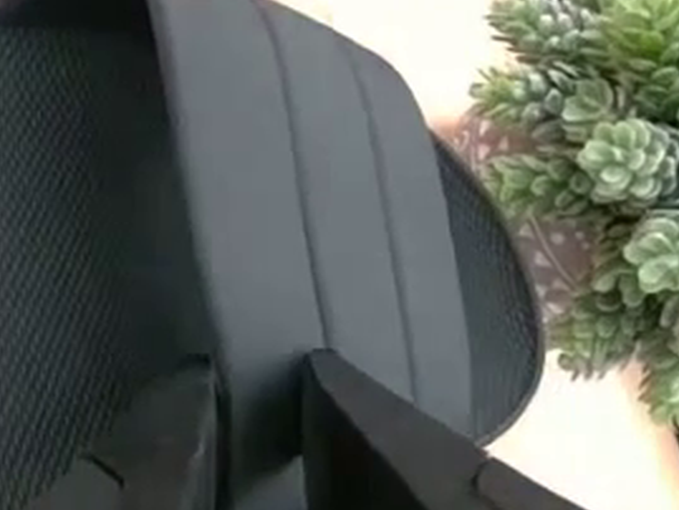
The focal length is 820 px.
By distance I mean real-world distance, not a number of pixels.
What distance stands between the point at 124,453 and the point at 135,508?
0.01 metres

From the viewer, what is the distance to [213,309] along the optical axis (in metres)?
0.10

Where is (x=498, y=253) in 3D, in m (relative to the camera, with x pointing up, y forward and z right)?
(0.000, 0.190, 0.033)

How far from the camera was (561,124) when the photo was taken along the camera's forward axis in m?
0.23

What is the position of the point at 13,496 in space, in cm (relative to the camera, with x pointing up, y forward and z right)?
(-3.4, 10.9, -4.6)

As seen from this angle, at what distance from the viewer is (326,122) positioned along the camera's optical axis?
0.418 feet

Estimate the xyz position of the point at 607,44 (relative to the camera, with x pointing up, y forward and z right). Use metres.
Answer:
(0.055, 0.231, 0.068)

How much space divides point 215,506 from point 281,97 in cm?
5.9

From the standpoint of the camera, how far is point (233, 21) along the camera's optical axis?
11.9cm

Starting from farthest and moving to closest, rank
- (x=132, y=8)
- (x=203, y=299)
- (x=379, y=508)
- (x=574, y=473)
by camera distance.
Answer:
(x=574, y=473) > (x=132, y=8) > (x=203, y=299) > (x=379, y=508)

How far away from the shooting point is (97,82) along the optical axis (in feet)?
0.41

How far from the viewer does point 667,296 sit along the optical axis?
220mm

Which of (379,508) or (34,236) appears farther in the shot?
(34,236)

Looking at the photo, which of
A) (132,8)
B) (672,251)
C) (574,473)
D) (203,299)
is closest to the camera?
(203,299)

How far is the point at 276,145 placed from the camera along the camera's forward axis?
0.387 ft

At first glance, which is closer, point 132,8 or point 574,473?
point 132,8

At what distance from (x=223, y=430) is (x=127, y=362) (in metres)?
0.03

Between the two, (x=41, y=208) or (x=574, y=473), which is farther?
(x=574, y=473)

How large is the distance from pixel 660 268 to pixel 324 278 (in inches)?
4.01

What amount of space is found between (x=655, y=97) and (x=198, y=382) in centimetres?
16.3

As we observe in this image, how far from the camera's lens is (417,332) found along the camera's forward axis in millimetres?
134

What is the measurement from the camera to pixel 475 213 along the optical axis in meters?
0.19

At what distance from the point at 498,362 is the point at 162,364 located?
85 mm
